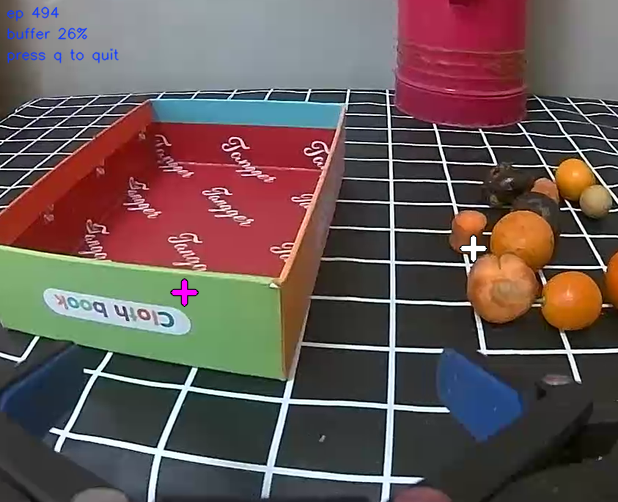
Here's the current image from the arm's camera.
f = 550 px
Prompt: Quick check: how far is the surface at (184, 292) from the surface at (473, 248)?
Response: about 18.6 centimeters

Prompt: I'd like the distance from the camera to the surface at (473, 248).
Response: about 32.6 centimeters

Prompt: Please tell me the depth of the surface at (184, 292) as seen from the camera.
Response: about 22.1 centimeters

